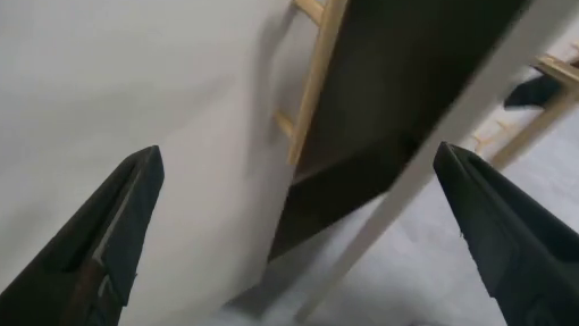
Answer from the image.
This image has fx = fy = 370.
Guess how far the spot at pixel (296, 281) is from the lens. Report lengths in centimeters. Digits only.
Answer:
73
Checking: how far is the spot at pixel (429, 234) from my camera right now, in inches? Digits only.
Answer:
33
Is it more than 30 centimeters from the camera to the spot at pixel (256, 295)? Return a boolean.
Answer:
True
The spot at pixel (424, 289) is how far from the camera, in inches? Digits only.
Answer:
31
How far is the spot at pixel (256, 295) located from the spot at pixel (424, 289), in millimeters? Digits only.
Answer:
360
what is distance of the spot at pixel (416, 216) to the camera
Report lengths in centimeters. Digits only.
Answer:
86
